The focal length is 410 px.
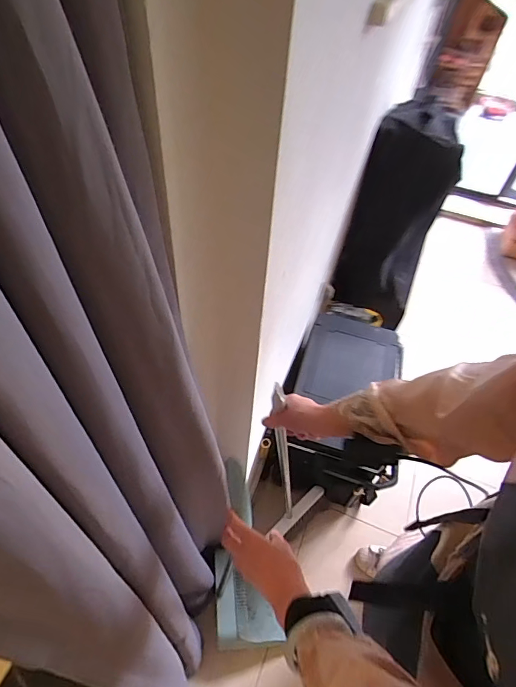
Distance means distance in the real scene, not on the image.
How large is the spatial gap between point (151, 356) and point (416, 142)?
1.234 m

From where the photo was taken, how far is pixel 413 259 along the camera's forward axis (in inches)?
62.16

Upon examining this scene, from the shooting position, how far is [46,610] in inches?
13.78

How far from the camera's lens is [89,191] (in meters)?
0.303

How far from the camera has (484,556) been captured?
0.332m

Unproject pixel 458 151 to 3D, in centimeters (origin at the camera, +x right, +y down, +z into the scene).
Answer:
(65.5, -62.7, 133.3)

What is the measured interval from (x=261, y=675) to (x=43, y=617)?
90.4 cm

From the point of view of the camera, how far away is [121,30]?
0.283 meters

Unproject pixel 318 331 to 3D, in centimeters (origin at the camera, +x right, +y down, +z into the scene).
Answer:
(19.9, -3.9, 134.7)

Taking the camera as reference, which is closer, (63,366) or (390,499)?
(63,366)

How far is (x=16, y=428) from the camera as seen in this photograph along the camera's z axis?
0.290 m

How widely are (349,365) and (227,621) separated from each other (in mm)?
792

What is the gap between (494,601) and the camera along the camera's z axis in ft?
0.996

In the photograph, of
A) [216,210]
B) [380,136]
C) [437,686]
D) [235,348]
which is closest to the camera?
[437,686]

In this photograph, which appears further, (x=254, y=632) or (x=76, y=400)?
(x=254, y=632)

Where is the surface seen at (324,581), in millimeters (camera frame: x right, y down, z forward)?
(193, 695, 1192)

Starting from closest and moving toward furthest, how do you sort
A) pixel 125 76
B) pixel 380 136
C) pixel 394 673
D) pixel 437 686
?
pixel 125 76
pixel 394 673
pixel 437 686
pixel 380 136

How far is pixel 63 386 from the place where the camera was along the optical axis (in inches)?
13.88

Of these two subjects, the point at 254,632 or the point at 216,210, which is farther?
the point at 254,632

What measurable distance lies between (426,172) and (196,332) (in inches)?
39.74

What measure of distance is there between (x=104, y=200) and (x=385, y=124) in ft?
3.936

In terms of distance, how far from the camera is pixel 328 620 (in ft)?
1.326

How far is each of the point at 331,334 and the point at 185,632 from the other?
896 millimetres
